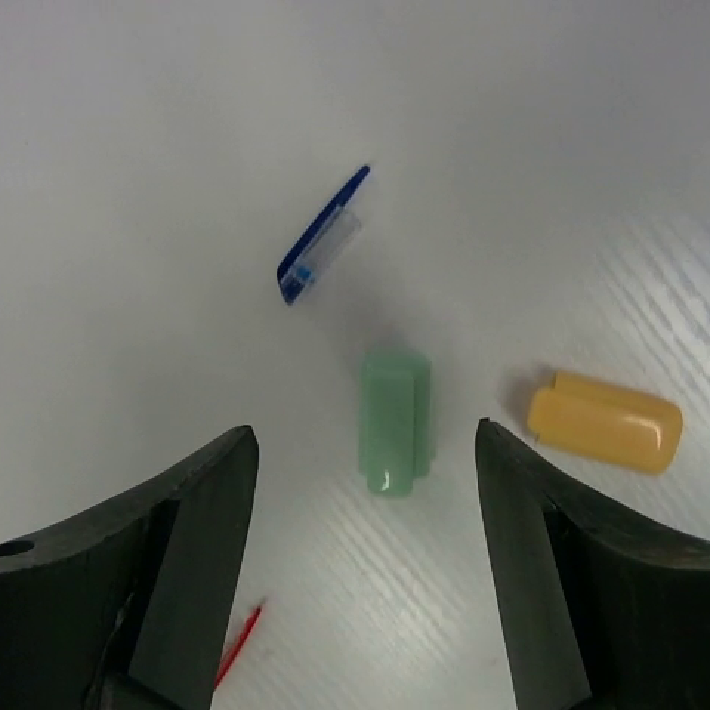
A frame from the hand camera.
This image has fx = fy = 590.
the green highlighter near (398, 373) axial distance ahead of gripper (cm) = 3.0
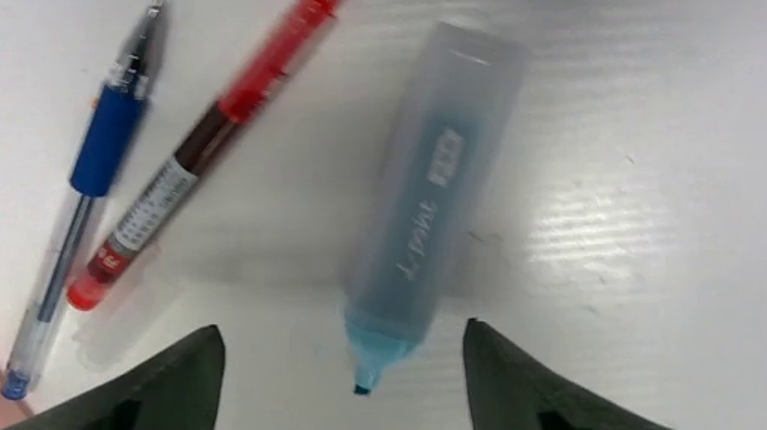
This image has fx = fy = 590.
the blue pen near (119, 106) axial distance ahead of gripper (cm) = 4.0
